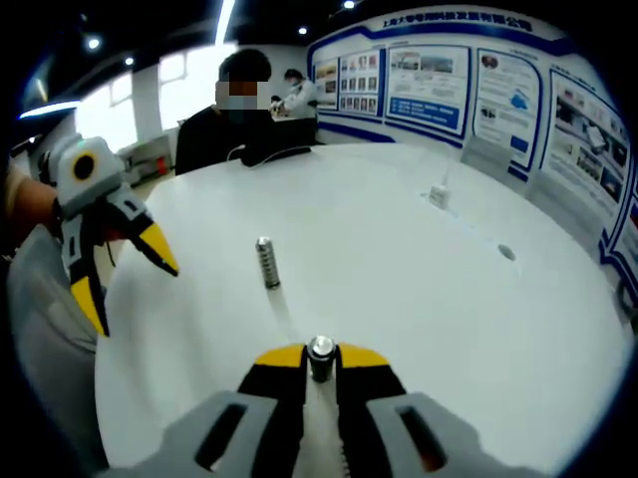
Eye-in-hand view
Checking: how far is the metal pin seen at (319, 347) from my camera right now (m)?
Around 0.111 m.

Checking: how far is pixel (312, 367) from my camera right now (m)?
Around 0.118 m.

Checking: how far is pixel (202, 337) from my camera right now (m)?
Around 0.154 m.

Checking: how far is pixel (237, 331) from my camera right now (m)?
Around 0.164 m.

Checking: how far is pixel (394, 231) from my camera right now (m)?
Around 0.286 m.

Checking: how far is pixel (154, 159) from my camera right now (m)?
Around 3.006 m.

